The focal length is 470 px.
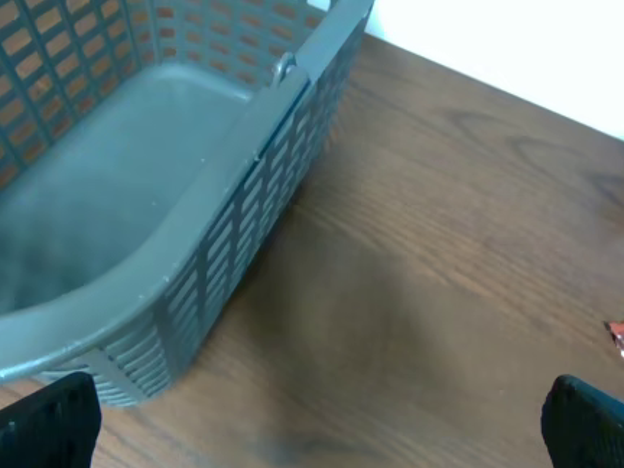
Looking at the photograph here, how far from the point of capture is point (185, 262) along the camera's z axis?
0.161 meters

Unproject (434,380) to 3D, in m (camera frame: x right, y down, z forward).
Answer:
(0.111, 0.133, 0.424)

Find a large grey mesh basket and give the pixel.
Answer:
(142, 146)

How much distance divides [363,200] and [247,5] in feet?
0.760

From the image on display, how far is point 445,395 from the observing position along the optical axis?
1.375 ft

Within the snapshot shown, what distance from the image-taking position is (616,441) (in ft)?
0.239

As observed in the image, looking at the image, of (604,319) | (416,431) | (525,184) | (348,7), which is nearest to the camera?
(348,7)

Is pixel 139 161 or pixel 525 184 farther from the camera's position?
pixel 525 184

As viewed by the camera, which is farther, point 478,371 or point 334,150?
point 334,150

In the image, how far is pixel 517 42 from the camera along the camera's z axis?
60.5 centimetres

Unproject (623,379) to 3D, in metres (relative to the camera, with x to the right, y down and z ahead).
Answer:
(0.303, 0.141, 0.447)

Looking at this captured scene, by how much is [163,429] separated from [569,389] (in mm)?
357

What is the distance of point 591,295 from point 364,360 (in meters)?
0.264

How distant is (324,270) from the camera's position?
470 mm

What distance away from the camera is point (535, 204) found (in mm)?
553

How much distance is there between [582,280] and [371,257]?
0.235 meters

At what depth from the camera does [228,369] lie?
407 mm

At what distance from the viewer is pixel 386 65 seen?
65.5 centimetres
